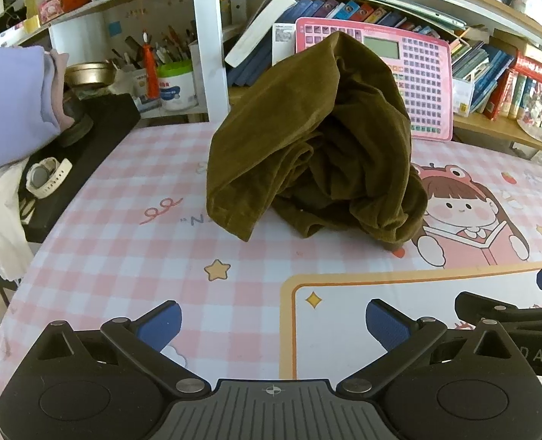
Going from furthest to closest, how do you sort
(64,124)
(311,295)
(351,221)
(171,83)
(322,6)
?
(171,83), (322,6), (64,124), (351,221), (311,295)

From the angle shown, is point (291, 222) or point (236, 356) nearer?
point (236, 356)

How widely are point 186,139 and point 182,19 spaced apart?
16.69 inches

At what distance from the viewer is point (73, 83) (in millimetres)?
442

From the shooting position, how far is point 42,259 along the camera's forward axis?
28.1cm

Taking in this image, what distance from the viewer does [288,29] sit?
410mm

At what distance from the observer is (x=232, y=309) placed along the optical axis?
0.242 metres

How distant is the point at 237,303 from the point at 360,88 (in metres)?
0.224

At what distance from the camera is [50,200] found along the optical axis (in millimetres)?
336

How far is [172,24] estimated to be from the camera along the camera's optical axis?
60.0cm

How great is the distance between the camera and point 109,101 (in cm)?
49.0

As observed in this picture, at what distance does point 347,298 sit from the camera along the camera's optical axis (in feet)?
0.807

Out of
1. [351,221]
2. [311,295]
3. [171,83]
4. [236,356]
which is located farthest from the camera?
[171,83]

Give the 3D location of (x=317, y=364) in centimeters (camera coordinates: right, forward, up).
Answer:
(3.7, 20.3, -11.4)

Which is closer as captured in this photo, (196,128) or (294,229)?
(294,229)

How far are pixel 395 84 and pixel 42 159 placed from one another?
0.535m

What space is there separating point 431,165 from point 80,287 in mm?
521

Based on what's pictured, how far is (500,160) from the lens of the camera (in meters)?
0.444

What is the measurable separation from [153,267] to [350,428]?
269mm

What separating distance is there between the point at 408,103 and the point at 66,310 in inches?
23.67

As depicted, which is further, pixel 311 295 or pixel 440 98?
pixel 440 98

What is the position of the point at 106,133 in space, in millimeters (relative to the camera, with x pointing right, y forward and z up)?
(-302, 445, 162)

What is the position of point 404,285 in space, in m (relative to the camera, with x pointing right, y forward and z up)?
(0.131, 0.253, -0.064)
